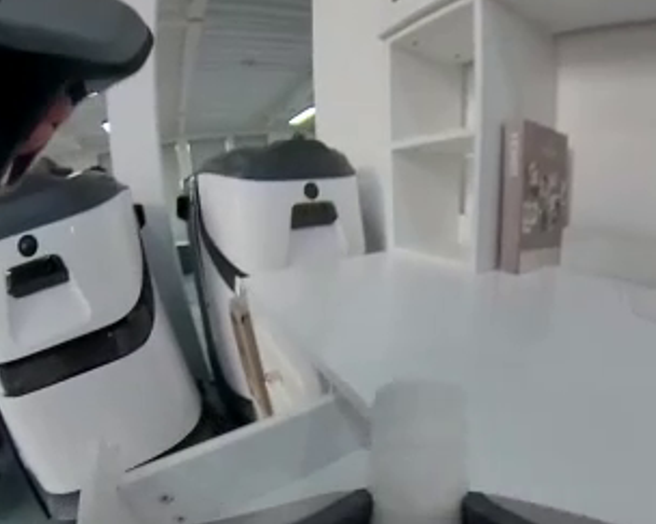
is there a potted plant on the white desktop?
no, there isn't one
how far away is the spot at (223, 460) from the camera in this shot
Round it.
That's 0.28 m.
What's the range from the camera to point (342, 251)? Round it.
I'd say 1.18 m.
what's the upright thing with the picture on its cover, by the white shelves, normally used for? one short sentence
it looks like a book, which is normally used for reading.
Of point (536, 337) and point (650, 182), which one is farther from the camera?
Point (650, 182) sits farther back.
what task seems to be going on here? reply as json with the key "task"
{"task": "opening or closing a drawer"}
